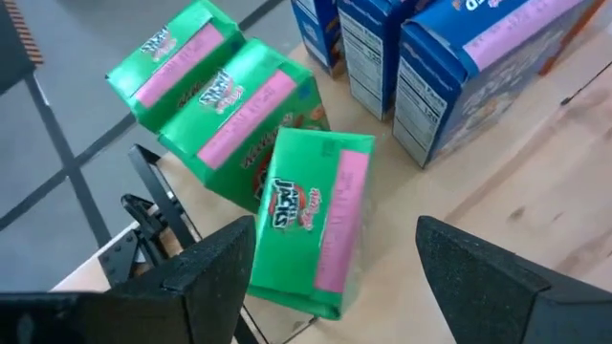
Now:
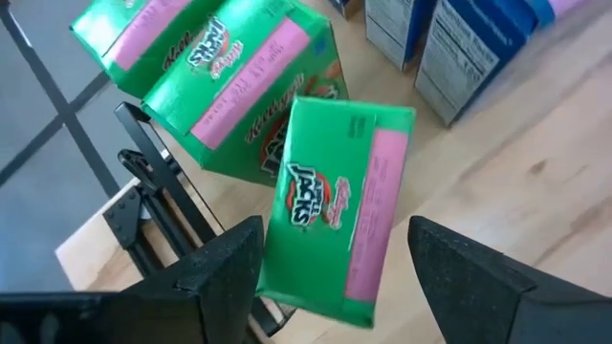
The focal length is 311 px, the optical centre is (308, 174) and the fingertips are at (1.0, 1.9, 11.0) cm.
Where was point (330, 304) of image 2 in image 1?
[301, 295]
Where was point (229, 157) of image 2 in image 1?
[228, 179]
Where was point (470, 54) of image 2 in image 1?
[428, 101]
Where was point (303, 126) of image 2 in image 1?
[285, 148]
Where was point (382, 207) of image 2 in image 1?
[348, 211]
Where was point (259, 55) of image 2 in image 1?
[256, 96]
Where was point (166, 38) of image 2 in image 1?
[182, 85]
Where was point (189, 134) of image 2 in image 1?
[196, 156]
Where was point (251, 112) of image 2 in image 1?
[247, 140]
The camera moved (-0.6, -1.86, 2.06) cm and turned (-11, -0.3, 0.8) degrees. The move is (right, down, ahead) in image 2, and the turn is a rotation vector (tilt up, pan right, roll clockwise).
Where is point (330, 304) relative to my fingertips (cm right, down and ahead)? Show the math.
Same point in image 1: (301, 295)
Lens distortion: small
Without the rotation = (301, 295) rotated by (11, 0.3, -0.8) degrees = (304, 230)
Disparity in y = 230 - 304 = -74 px
Pixels from centre = 230 - 174 = 56 px
Depth = (focal length · move down - pixels from centre · move ahead) / disparity = (311 · (-1.86) - 56 · 2.06) / (-74) = (-578.46 - 115.36) / (-74) = -693.82 / (-74) = 9.4 cm
Right of the camera = (x - centre x) · depth / focal length = (330 - 308) · 9.4 / 311 = 0.7 cm
Down from the camera = (y - centre y) · depth / focal length = (304 - 174) · 9.4 / 311 = 3.9 cm
From the fingertips = (right, down, depth) - fingertips = (0.7, 3.9, 9.4) - (1.0, 1.9, 11.0) = (-0.3, 2.0, -1.6) cm
Would closing now pinch that exact spot? maybe
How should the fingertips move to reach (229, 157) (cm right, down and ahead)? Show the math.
Same point in image 1: (228, 179)
Lens distortion: small
Without the rotation = (228, 179) rotated by (11, 0.3, -0.8) degrees = (228, 120)
Disparity in y = 120 - 157 = -37 px
Pixels from centre = 120 - 174 = -54 px
Depth = (focal length · move down - pixels from centre · move ahead) / disparity = (311 · (-1.86) - (-54) · 2.06) / (-37) = (-578.46 - (-111.24)) / (-37) = -467.22 / (-37) = 12.6 cm
Right of the camera = (x - centre x) · depth / focal length = (229 - 308) · 12.6 / 311 = -3.2 cm
Down from the camera = (y - centre y) · depth / focal length = (157 - 174) · 12.6 / 311 = -0.7 cm
From the fingertips = (right, down, depth) - fingertips = (-3.2, -0.7, 12.6) - (1.0, 1.9, 11.0) = (-4.2, -2.6, 1.6) cm
Would closing now pinch that exact spot? no
